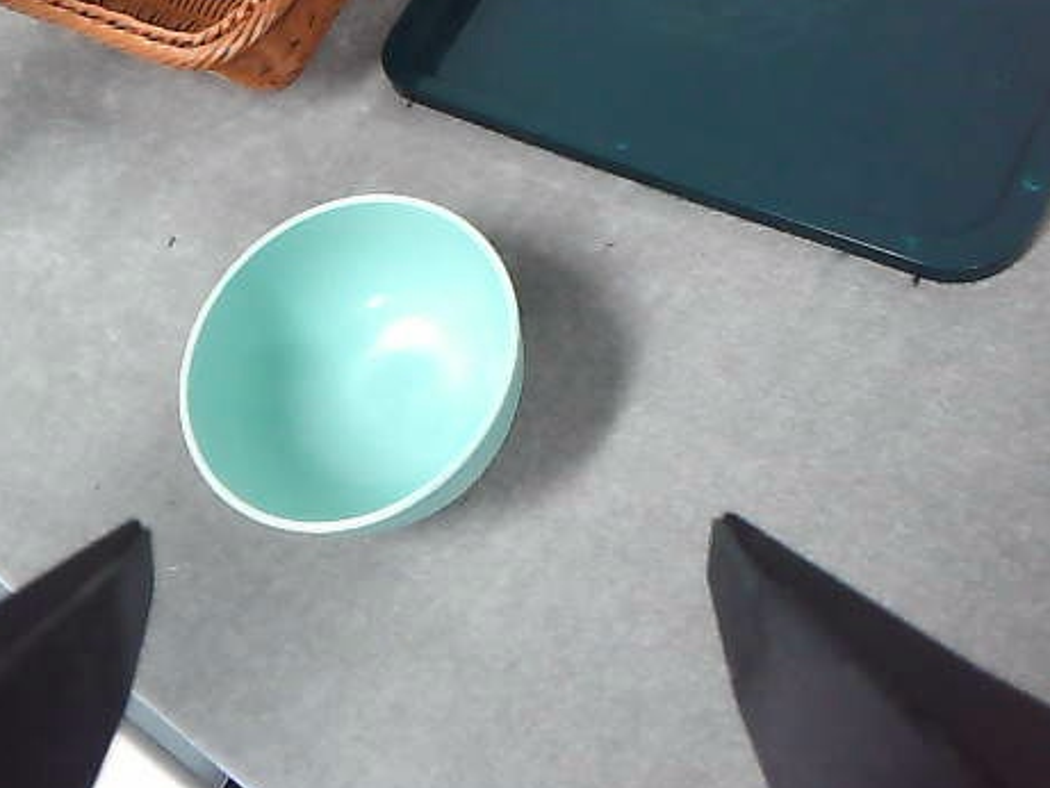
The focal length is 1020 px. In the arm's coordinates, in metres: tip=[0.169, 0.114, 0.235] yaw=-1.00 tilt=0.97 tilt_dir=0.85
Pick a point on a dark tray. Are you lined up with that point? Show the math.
Dark tray: pixel (859, 55)
Where the gripper would land, going straight down: (706, 774)
Offset right in the image ≈ 0.087 m
Offset up in the image ≈ 0.236 m
Image right, in the arm's axes = (cos(yaw), sin(yaw)) = (cos(-1.00), sin(-1.00)) = (0.540, -0.841)
Image up, in the arm's axes = (-sin(yaw), cos(yaw)) = (0.841, 0.540)
Move = offset right * image right + offset up * image up = 0.087 * (0.540, -0.841) + 0.236 * (0.841, 0.540) = (0.245, 0.054) m
New position = tip + move = (0.169, 0.114) + (0.245, 0.054) = (0.414, 0.168) m
Length of the move = sqrt(0.245^2 + 0.054^2) = 0.251 m
Lined up (within 0.02 m)? 0.251 >= 0.02, so no
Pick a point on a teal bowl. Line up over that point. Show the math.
Teal bowl: pixel (354, 358)
Where the gripper would land, going straight down: (706, 774)
Offset right in the image ≈ -0.108 m
Offset up in the image ≈ 0.144 m
Image right, in the arm's axes = (cos(yaw), sin(yaw)) = (cos(-1.00), sin(-1.00)) = (0.540, -0.841)
Image up, in the arm's axes = (-sin(yaw), cos(yaw)) = (0.841, 0.540)
Move = offset right * image right + offset up * image up = -0.108 * (0.540, -0.841) + 0.144 * (0.841, 0.540) = (0.063, 0.169) m
New position = tip + move = (0.169, 0.114) + (0.063, 0.169) = (0.232, 0.283) m
Length of the move = sqrt(0.063^2 + 0.169^2) = 0.180 m
Lined up already (within 0.02 m)? 0.180 >= 0.02, so no
